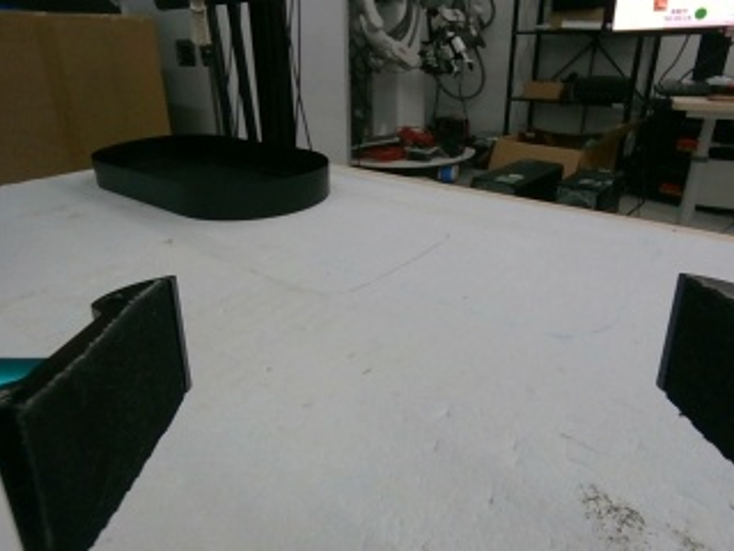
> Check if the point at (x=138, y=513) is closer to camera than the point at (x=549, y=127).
Yes
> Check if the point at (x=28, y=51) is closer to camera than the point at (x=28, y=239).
No
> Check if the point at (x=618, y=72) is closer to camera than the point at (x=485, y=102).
Yes
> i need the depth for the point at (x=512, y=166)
1.89 metres
